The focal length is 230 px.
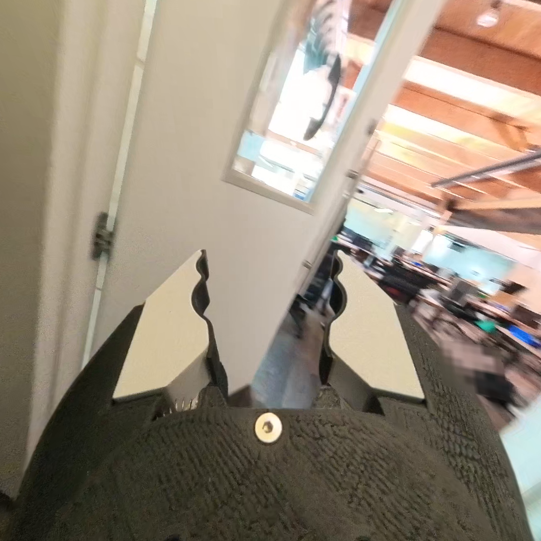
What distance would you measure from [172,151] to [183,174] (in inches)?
2.10

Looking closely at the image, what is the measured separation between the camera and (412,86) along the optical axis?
360.4 centimetres

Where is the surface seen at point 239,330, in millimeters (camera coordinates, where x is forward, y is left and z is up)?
(1060, 144, -282)

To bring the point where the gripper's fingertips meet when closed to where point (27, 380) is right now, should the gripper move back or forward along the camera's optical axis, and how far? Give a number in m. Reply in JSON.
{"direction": "forward", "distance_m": 0.358}

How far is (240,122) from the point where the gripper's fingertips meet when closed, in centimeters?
53.4

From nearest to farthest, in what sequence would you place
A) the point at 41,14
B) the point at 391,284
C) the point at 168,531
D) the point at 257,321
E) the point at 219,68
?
1. the point at 168,531
2. the point at 41,14
3. the point at 219,68
4. the point at 257,321
5. the point at 391,284

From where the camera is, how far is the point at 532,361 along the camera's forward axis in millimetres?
4517

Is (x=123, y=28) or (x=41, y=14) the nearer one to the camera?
(x=41, y=14)

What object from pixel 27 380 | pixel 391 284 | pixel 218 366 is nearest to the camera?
pixel 218 366

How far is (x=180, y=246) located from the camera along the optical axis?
61.6 cm

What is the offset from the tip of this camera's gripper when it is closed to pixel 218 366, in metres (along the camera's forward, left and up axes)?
(-0.072, 0.018, -0.048)

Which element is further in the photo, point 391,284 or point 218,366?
point 391,284

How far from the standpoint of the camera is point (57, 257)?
1.405 ft

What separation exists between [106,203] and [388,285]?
270.7cm

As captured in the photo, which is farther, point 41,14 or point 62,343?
point 62,343

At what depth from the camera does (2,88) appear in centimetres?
32.6

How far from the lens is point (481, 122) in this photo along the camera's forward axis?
3.59 m

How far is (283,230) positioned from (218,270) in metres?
0.31

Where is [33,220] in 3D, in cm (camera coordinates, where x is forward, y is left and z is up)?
(39.0, 40.7, 8.6)

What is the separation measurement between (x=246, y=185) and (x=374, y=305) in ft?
2.11

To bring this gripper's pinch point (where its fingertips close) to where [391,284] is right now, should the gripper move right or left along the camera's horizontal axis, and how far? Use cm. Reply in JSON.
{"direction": "right", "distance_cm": 136.0}

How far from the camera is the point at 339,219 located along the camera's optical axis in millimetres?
1033

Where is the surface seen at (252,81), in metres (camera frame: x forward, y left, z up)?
(0.524, 0.042, 0.436)

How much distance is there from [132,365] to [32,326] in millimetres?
601

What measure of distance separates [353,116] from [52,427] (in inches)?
41.45

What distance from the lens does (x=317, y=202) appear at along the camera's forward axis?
958 millimetres

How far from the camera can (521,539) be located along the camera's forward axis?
3.9 centimetres
